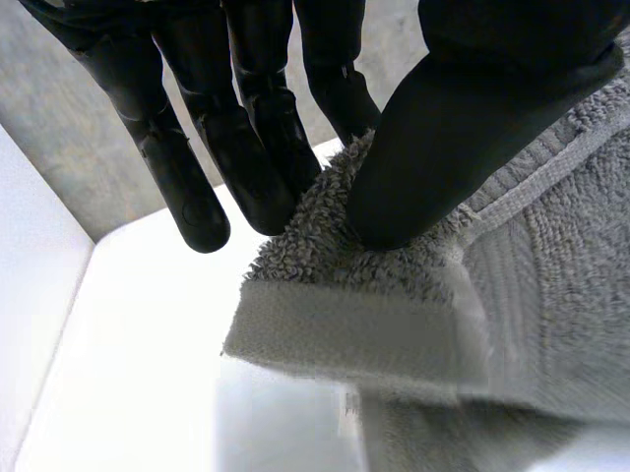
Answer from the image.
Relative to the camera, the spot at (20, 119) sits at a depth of 59 cm.
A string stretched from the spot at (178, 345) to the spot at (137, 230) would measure 32 cm.
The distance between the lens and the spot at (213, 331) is 44 cm.
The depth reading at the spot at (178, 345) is 43 cm.
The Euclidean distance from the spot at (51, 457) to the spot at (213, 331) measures 18 cm.
